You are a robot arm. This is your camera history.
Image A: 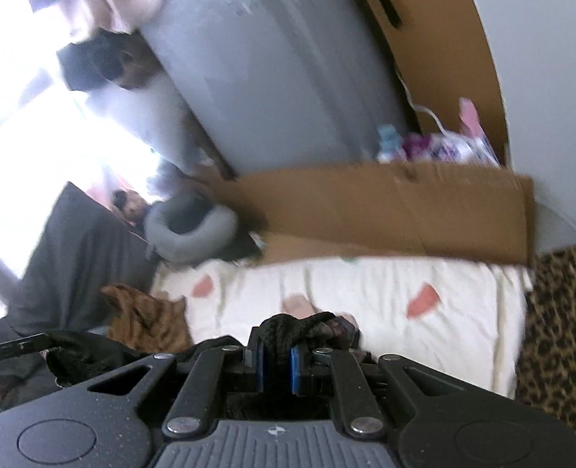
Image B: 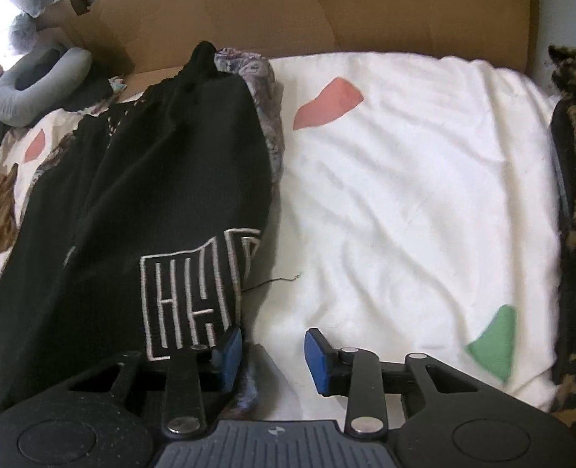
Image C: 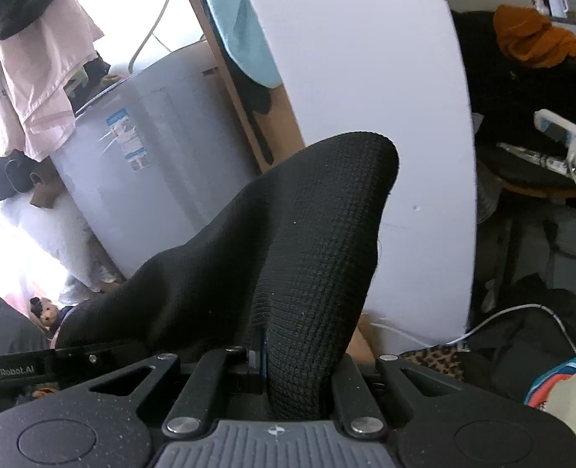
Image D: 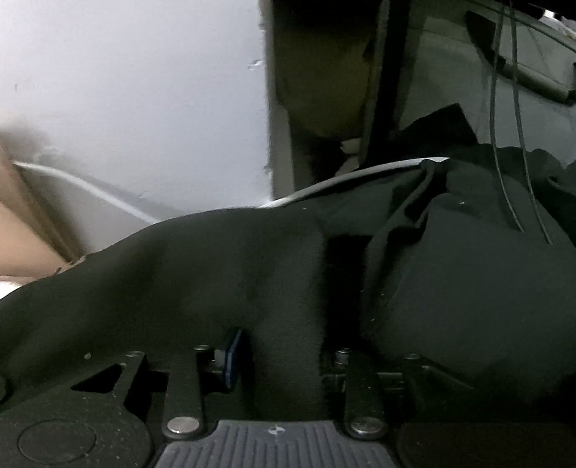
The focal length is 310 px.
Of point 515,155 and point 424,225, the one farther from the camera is point 515,155.
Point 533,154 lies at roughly 242 millimeters from the camera.
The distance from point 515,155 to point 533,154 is 21 millimeters.
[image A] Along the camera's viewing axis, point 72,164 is 881 millimeters out.
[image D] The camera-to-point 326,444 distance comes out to 49 millimeters.
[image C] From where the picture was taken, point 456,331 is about 574 millimeters away.
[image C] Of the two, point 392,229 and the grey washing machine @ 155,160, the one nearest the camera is point 392,229.
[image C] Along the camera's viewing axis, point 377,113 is 384 millimeters out.
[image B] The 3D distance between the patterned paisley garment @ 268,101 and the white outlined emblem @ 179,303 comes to 200 millimeters.
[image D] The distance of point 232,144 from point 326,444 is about 190 millimeters.
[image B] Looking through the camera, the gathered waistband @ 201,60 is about 350 millimeters away.
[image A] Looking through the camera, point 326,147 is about 682 millimeters away.
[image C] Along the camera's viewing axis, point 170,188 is 685 millimeters out.
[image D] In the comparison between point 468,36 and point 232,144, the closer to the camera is point 232,144.
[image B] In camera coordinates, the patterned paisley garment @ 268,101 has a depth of 275 millimeters.
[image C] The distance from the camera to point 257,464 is 43 millimeters.
